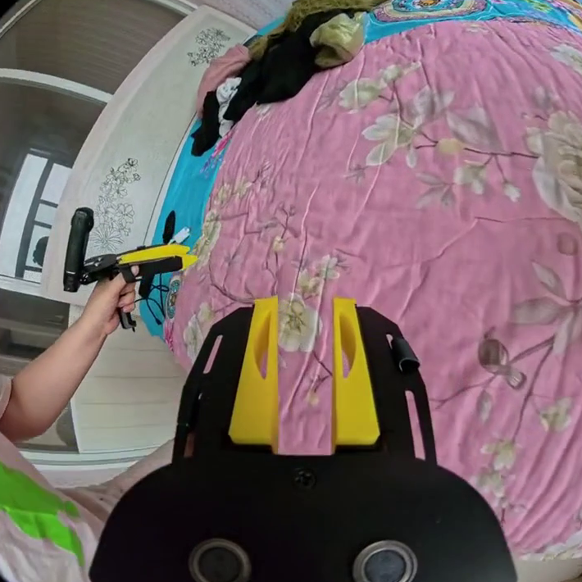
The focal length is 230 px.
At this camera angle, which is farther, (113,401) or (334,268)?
(113,401)

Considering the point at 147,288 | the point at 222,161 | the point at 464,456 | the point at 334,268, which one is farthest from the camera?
the point at 147,288

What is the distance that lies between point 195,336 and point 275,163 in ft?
1.396

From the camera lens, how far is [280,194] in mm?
405

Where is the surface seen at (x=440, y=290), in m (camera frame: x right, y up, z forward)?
(0.154, 0.001, 0.205)

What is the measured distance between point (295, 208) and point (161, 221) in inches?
33.55

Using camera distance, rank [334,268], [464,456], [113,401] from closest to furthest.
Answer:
[464,456] < [334,268] < [113,401]

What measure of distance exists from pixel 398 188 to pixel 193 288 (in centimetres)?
49.6

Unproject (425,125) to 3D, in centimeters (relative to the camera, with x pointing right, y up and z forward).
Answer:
(18.9, 23.9, 24.2)

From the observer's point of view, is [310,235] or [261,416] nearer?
[261,416]

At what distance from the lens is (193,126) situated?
96.6cm

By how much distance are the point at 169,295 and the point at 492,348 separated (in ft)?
2.681

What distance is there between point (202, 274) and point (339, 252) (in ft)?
1.213

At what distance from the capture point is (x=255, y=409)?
6.5 centimetres

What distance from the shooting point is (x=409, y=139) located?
25.7cm

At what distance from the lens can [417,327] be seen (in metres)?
0.208

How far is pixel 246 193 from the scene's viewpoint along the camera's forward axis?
49.3cm

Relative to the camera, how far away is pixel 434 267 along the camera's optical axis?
0.215m

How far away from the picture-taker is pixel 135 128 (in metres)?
0.785

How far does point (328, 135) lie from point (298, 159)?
0.071 m

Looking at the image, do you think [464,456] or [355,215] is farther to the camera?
[355,215]

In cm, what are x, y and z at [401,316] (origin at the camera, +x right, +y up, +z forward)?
(11.6, -2.7, 22.2)

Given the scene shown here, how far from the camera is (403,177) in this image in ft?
0.846
